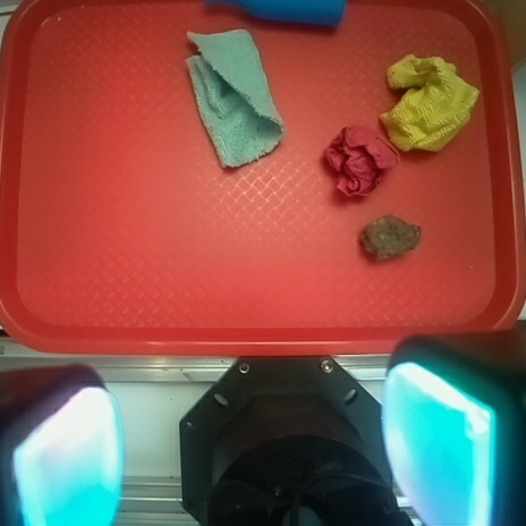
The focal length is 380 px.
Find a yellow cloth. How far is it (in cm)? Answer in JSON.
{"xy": [431, 102], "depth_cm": 25.7}
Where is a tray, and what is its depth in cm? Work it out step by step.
Position in the image: (137, 264)
Edges: (256, 20), (256, 354)
Size in pixels = 354 - 20 = 334 px
Actual size ≈ 26.7 cm
Depth = focal length * actual size / size in pixels = 380 * 26.7 / 334 = 30.4 cm
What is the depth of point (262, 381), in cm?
26.1
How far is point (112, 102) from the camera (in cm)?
29.3
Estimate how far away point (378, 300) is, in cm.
28.9
